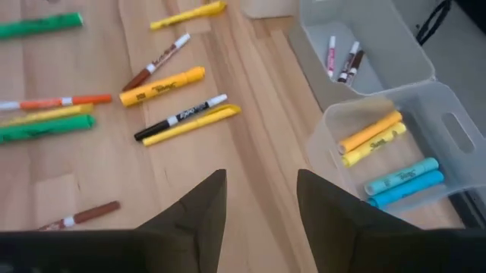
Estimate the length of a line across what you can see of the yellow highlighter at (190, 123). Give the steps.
Physical size ~ 13.6 cm
Opposite edges: (142, 142), (238, 106)
Size in the image = sqrt((238 - 142)**2 + (142 - 106)**2) = 103 px
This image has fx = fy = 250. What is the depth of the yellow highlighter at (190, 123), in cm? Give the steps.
Distance = focal length * physical size / size in the image = 250 * 13.6 / 103 = 33.0 cm
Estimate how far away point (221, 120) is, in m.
0.348
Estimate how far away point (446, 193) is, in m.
0.339
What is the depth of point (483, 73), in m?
1.645
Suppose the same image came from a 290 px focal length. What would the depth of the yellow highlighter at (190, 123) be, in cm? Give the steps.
Distance = focal length * physical size / size in the image = 290 * 13.6 / 103 = 38.3 cm
